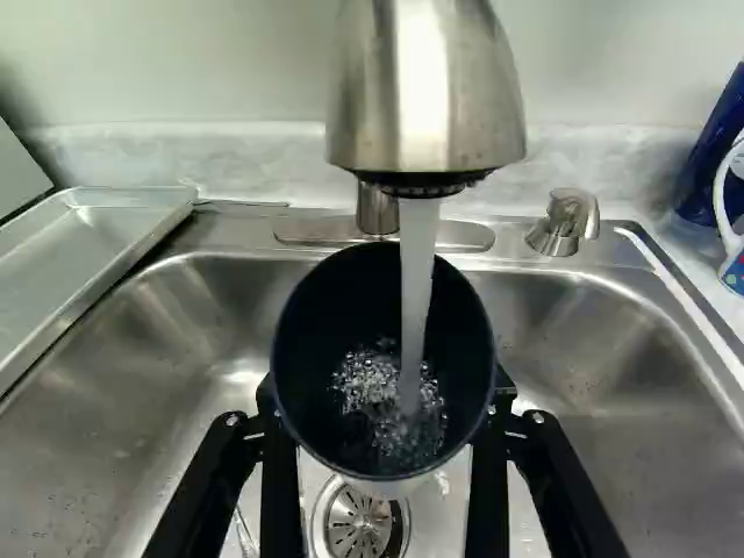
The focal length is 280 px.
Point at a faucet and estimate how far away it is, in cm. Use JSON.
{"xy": [543, 237], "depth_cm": 29.9}
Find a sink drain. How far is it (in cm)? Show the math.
Location: (355, 526)
Opposite edges: (313, 517), (409, 517)
Span in pixels = 409 - 313 = 96 px
Physical span ≈ 11.2 cm
Distance = focal length * physical span / span in pixels = 280 * 11.2 / 96 = 32.7 cm
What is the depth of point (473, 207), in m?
0.365
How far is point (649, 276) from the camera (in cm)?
27.1
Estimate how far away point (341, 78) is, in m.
0.067
